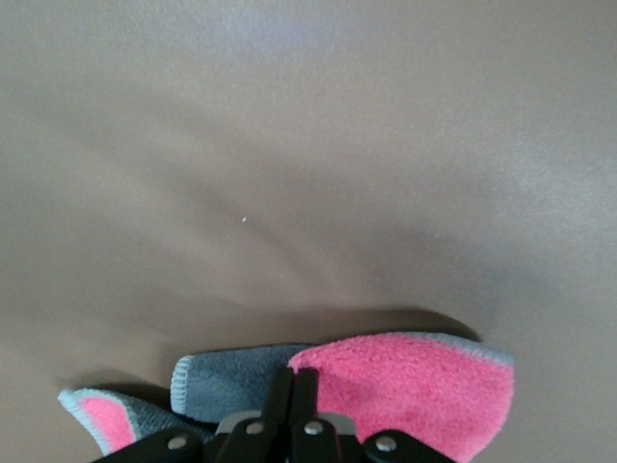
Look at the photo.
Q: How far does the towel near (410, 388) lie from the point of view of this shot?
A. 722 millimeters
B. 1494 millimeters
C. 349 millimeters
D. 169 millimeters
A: D. 169 millimeters
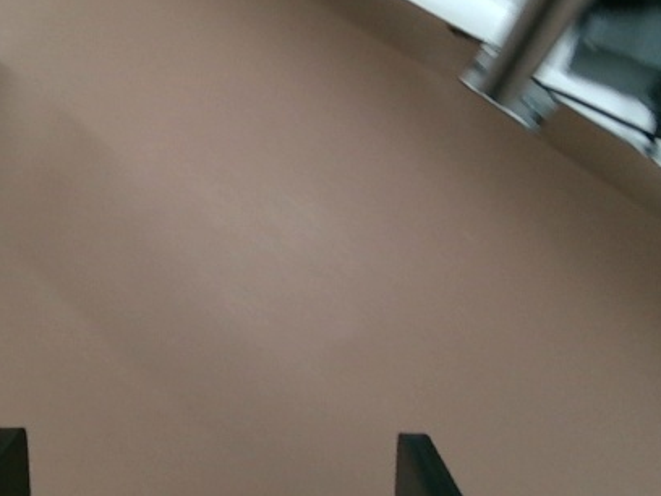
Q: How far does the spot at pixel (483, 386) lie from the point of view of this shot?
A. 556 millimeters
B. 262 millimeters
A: A. 556 millimeters
